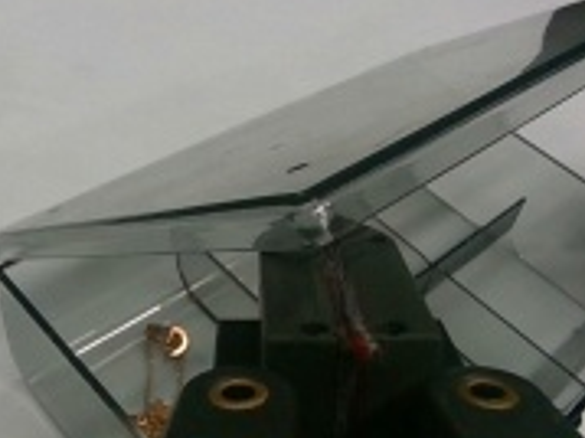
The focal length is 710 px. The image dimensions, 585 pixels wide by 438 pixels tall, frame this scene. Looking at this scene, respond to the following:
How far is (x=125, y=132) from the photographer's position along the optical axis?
29.2cm

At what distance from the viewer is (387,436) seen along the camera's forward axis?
0.257ft

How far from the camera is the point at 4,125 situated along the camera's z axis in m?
0.279

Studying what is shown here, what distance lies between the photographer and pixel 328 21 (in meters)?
0.395

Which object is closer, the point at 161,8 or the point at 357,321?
the point at 357,321

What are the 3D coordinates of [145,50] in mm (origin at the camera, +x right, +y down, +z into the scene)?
(-70, -79, 337)

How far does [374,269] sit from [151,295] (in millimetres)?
149

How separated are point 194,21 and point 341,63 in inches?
3.06

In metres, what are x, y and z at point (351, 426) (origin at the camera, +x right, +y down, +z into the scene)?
(0.006, 0.023, 0.078)

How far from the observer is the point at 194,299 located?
0.232m

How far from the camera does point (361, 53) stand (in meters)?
0.377

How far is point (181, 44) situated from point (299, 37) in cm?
6.5

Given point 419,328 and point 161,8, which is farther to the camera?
point 161,8

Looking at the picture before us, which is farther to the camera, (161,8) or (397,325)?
(161,8)

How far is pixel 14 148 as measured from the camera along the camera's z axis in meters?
0.271

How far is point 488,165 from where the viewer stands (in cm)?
27.5

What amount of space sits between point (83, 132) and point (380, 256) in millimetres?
217

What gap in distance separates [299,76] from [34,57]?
0.123 m

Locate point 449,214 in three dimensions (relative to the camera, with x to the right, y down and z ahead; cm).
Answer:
(6.3, -0.2, 29.4)

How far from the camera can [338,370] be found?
0.077 metres
